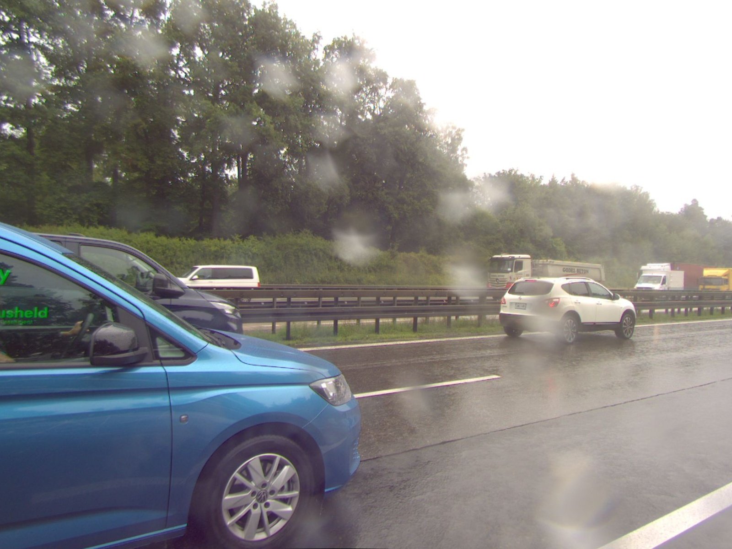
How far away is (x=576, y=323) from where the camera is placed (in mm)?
11682

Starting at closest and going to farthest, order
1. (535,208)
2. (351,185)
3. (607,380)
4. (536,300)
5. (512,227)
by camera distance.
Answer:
(536,300) < (607,380) < (351,185) < (512,227) < (535,208)

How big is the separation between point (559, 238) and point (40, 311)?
83.9 m

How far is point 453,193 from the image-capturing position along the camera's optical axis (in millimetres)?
73024

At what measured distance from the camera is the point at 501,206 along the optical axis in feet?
257

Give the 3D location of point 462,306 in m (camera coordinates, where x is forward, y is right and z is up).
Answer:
(13.88, 2.94, -0.93)

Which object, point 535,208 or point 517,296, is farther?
point 535,208

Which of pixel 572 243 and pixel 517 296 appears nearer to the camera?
pixel 517 296

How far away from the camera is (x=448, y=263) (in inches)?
2179

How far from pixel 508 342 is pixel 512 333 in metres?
0.29

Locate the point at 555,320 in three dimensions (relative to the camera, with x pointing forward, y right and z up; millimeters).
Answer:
(11080, 4547, -1072)

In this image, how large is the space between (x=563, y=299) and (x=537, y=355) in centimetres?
148

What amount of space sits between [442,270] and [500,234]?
22928 millimetres

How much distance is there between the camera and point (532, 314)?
11.0 metres

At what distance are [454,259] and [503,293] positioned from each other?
45.9 meters

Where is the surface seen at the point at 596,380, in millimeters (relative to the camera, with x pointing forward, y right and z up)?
(11952, 5930, -2639)

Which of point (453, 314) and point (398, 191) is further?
point (398, 191)

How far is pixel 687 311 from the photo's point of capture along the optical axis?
22.7 m

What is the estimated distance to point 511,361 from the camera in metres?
11.3

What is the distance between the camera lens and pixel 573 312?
37.5 ft

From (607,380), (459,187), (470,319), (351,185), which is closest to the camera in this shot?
(607,380)

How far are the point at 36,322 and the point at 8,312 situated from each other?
0.11m

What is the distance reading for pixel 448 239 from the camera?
66.1 m
